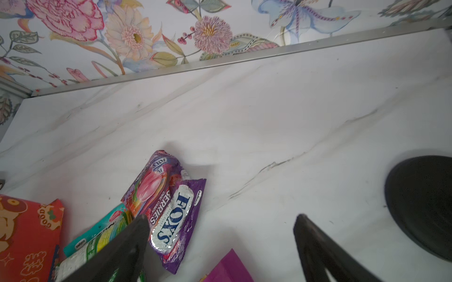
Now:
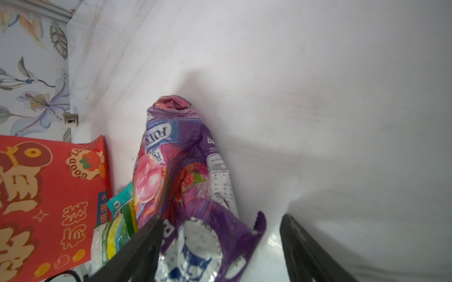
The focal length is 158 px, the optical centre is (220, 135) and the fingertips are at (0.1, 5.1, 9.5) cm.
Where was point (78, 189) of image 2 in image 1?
[42, 237]
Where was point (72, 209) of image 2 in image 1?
[32, 257]
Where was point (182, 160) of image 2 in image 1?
[171, 171]
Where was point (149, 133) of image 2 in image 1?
[155, 162]
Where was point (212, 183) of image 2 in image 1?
[184, 179]
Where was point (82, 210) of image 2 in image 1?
[40, 260]
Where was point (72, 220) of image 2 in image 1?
[30, 270]
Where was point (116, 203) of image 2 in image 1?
[79, 242]
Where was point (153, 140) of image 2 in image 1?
[158, 164]
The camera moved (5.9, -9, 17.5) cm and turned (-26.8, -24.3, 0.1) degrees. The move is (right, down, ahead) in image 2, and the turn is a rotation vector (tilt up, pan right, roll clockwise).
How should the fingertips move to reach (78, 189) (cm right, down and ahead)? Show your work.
In image 1: (42, 237)
Lens distortion: small
With the camera's turn undone = (42, 237) rotated by (26.8, 24.3, -0.1) degrees = (161, 138)
Shift in x = 161 - 78 = 83 px
Pixels from centre = 161 - 220 = -59 px
Depth = (focal length * move right - pixels from centre * move ahead) / shift = (158 * 5.9 - (-59) * 17.5) / 83 = (932.2 - (-1032.5)) / 83 = 1964.7 / 83 = 23.7 cm
Right of the camera ~ -21.3 cm
Down from the camera ~ 7.6 cm
Offset = (right, down, depth) - fingertips = (-21.3, 7.6, 23.7) - (0.1, 5.1, 9.5) = (-21.4, 2.5, 14.2) cm
Would the fingertips close on that exact spot? no
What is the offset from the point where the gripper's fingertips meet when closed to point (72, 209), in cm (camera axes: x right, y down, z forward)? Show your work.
In image 1: (32, 257)
Lens distortion: small
With the camera's turn undone = (32, 257) rotated by (26.8, 24.3, -0.1) degrees = (160, 149)
Shift in x = 160 - 72 = 88 px
Pixels from centre = 160 - 220 = -60 px
Depth = (focal length * move right - pixels from centre * move ahead) / shift = (158 * 5.9 - (-60) * 17.5) / 88 = (932.2 - (-1050)) / 88 = 1982.2 / 88 = 22.5 cm
Right of the camera ~ -21.1 cm
Down from the camera ~ 9.9 cm
Offset = (right, down, depth) - fingertips = (-21.1, 9.9, 22.5) - (0.1, 5.1, 9.5) = (-21.2, 4.8, 13.0) cm
Would the fingertips close on that exact spot? no
